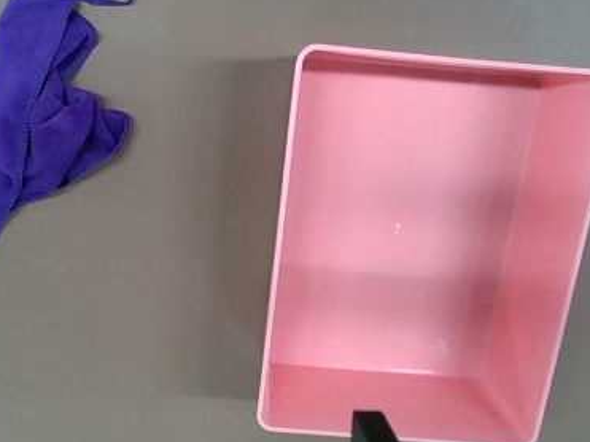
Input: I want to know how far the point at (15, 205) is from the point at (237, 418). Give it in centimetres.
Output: around 30.9 centimetres
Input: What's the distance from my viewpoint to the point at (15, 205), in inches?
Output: around 21.5 inches
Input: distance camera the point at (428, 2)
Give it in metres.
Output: around 0.542 metres
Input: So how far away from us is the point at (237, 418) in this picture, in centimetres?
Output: around 63.8 centimetres
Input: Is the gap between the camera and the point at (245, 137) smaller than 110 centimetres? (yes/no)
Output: yes
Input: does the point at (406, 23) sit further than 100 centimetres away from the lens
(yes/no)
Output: no
